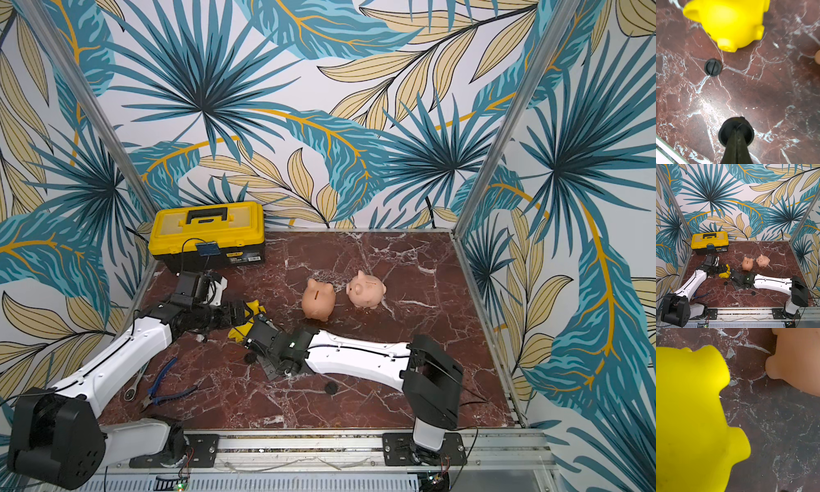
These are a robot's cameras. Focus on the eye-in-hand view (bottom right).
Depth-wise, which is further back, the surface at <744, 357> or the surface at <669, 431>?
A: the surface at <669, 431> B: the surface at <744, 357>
B: the surface at <744, 357>
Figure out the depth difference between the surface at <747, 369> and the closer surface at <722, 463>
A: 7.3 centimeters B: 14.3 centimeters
B: 14.3 centimeters
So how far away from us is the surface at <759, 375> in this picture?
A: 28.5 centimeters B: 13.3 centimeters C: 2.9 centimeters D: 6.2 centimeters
A: 28.5 centimeters
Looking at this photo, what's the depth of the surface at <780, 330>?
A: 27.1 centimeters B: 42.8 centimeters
A: 27.1 centimeters
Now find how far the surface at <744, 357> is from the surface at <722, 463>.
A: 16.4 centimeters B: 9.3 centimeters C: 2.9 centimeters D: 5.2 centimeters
A: 16.4 centimeters
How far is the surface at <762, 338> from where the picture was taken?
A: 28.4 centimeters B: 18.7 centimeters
A: 28.4 centimeters
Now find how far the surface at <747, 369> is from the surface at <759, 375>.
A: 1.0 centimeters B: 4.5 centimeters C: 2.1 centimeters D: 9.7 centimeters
C: 2.1 centimeters
